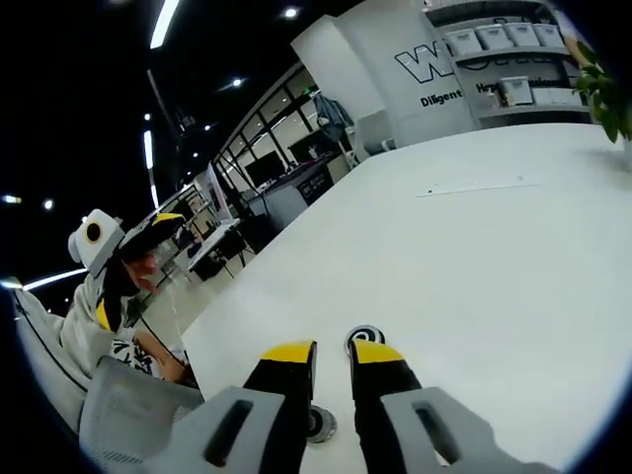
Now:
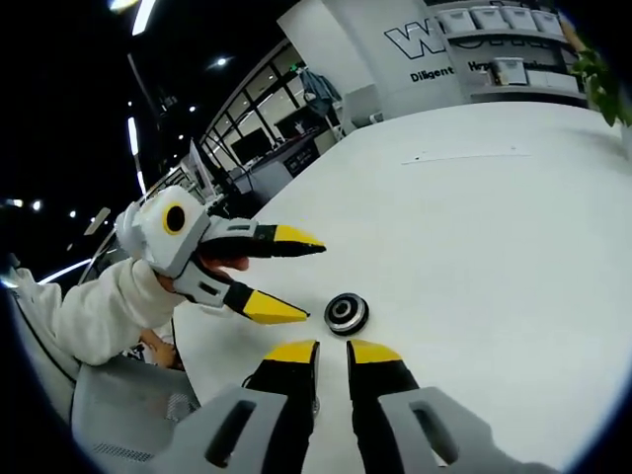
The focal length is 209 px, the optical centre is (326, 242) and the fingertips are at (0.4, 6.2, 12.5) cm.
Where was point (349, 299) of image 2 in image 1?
[366, 331]
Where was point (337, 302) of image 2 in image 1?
[355, 333]
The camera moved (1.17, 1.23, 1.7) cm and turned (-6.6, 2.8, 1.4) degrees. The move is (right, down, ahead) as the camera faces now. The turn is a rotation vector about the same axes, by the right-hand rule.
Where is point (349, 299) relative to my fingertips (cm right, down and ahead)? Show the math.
Match in image 1: (366, 331)
Lens distortion: small
Without the rotation = (366, 331) rotated by (6.6, -2.8, -1.4) degrees = (356, 302)
Disparity in x = 356 - 349 = 7 px, too small to triangulate
Depth by eye ~ 19.8 cm
Right of the camera ~ 2.2 cm
Down from the camera ~ 5.6 cm
Offset = (right, down, depth) - fingertips = (2.2, 5.6, 19.8) - (0.4, 6.2, 12.5) = (1.8, -0.6, 7.3) cm
Between the fingers? no
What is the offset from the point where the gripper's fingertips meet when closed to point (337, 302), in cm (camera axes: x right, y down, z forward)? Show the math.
Match in image 1: (355, 333)
Lens distortion: small
Without the rotation = (355, 333) rotated by (6.6, -2.8, -1.4) degrees = (345, 305)
Disparity in x = 345 - 337 = 8 px, too small to triangulate
Depth by eye ~ 20.2 cm
Right of the camera ~ 1.0 cm
Down from the camera ~ 6.0 cm
Offset = (right, down, depth) - fingertips = (1.0, 6.0, 20.2) - (0.4, 6.2, 12.5) = (0.6, -0.2, 7.7) cm
Between the fingers? no
